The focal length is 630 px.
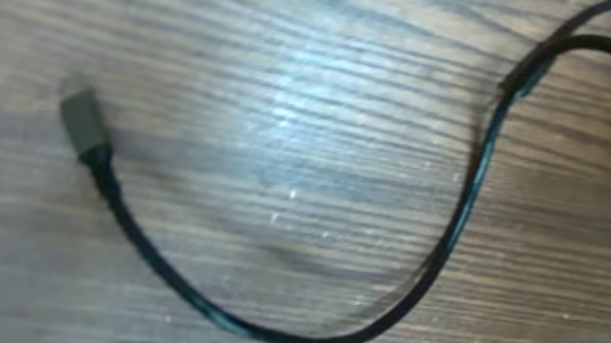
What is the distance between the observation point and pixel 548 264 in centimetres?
25.3

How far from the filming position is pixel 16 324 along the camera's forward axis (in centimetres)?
22.0

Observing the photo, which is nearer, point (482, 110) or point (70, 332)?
point (70, 332)

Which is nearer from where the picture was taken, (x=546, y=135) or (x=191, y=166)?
(x=191, y=166)

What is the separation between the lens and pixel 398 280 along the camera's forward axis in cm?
24.2

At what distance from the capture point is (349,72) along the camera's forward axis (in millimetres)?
233

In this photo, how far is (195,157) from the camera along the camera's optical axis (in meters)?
0.225

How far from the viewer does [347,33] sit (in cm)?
23.1

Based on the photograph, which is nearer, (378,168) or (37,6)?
(37,6)

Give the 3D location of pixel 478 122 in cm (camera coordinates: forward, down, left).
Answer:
(24.3, -2.0, -6.9)

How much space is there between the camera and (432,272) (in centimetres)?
24.3

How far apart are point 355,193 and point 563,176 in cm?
9.0

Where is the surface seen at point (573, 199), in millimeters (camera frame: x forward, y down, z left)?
(253, 12, -113)

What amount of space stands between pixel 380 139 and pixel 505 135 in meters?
0.053

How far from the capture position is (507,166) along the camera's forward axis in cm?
24.7

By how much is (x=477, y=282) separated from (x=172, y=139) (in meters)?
0.130

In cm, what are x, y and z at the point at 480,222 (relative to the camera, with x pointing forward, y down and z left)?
(24.6, 2.1, -7.1)

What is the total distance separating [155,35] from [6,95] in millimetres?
51

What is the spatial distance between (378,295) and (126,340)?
92 mm

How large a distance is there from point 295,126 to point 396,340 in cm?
9.2

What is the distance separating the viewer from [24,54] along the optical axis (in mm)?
214
